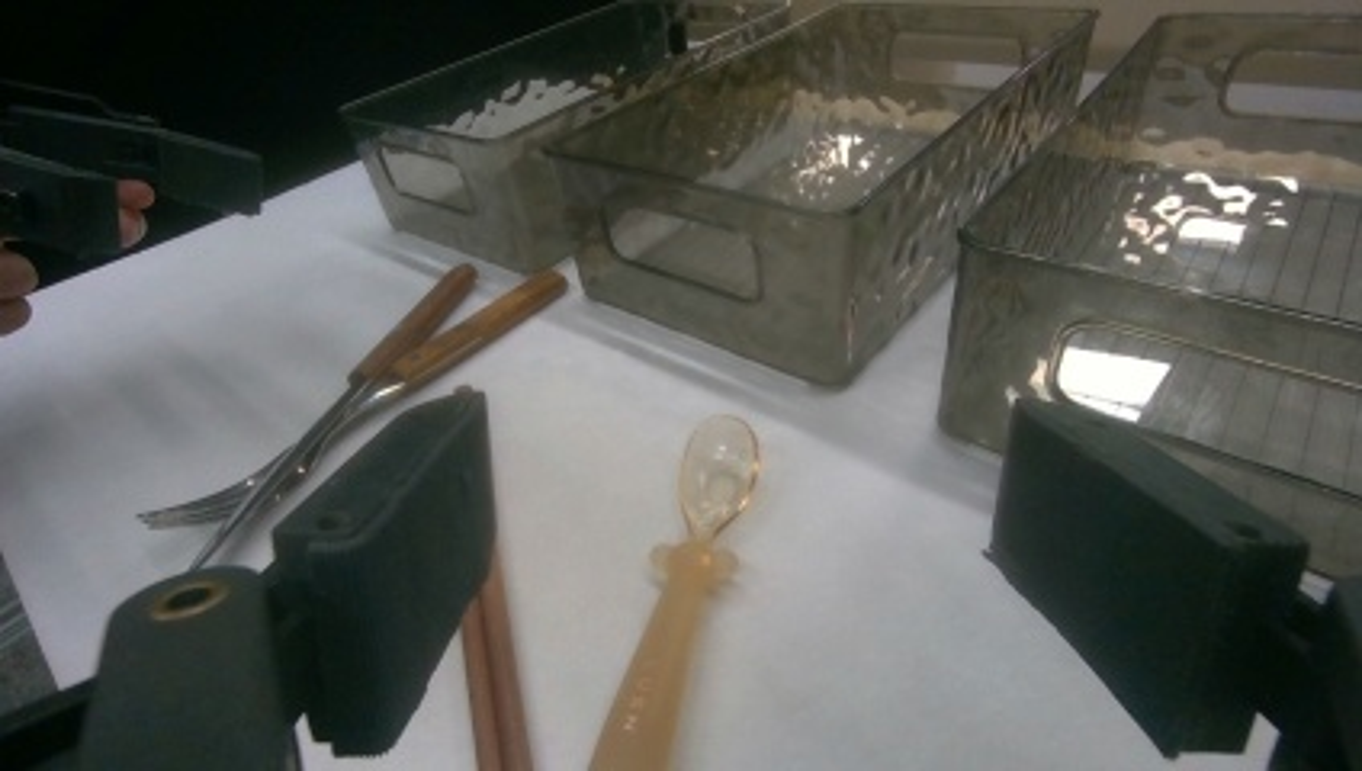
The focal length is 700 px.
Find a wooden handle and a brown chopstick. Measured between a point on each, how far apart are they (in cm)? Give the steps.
Wooden handle: at (460, 342), depth: about 31.9 cm
Brown chopstick: at (489, 647), depth: about 20.4 cm
Difference across the image: about 10.6 cm
Depth difference = 31.9 - 20.4 = 11.5 cm
Total distance = sqrt(difference across the image^2 + depth difference^2) = sqrt(10.6^2 + 11.5^2) = 15.6 cm
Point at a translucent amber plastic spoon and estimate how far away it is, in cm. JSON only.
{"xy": [721, 464], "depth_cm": 25.2}
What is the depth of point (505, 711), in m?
0.189
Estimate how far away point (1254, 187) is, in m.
0.344
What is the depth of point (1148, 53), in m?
0.333
